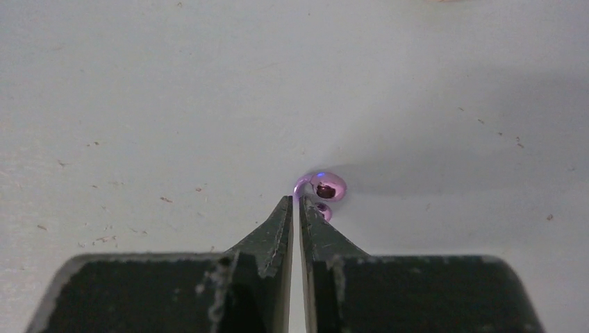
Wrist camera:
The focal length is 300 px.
Question: Relative to where the hand is now, is the shiny purple earbud at (330,187) left or right? Return JSON.
Answer: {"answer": "right"}

Question: How much distance separates the camera from the shiny purple earbud at (330,187) in centimeters? Return JSON.
Answer: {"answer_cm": 16.3}

